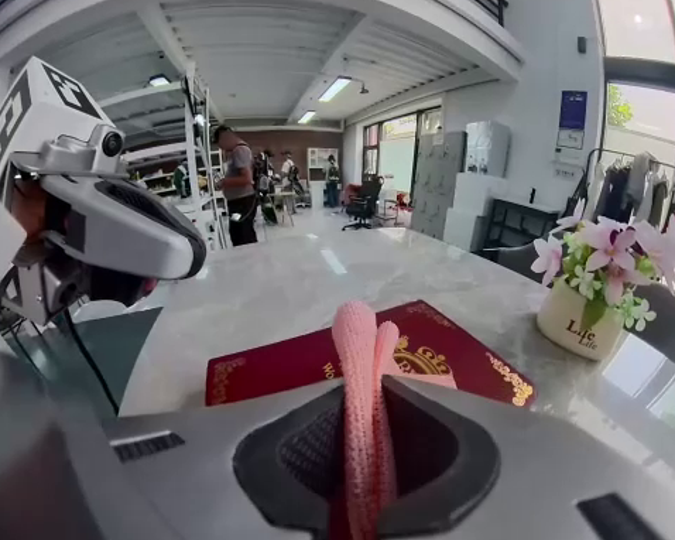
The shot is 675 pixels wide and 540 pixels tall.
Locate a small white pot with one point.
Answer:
(575,314)

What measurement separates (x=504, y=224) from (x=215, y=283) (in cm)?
298.1

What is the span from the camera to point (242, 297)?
0.334 metres

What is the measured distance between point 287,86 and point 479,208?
4.114 m

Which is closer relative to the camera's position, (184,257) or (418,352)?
(184,257)

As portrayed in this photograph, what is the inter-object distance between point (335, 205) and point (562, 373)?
18.543 ft

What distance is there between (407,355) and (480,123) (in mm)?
3147

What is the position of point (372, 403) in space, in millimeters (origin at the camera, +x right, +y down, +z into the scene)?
(13, 56, 80)

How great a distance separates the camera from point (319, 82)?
3.109 meters

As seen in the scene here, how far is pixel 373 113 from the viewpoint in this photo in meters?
4.405

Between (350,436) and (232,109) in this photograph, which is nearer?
(350,436)

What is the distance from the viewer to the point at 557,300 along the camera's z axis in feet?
0.623

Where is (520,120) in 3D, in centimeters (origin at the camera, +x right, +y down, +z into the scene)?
(218.6, -190.3, 172.6)

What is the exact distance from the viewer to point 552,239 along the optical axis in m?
0.170

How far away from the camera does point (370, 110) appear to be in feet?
14.678

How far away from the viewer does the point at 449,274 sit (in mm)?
382

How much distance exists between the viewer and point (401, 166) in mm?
4342

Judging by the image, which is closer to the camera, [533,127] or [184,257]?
[184,257]

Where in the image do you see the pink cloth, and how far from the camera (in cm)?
(365,420), 7.4 cm
